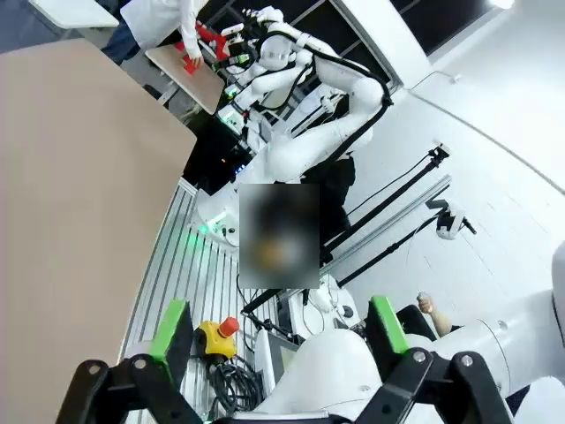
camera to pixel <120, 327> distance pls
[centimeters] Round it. around 41 cm
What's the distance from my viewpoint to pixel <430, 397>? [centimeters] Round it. around 9 cm
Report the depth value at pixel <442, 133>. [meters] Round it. around 2.59 m
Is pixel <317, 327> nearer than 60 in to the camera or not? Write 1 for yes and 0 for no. 1
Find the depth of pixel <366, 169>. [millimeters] around 3186 mm
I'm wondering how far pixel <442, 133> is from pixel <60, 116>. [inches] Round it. around 113 in
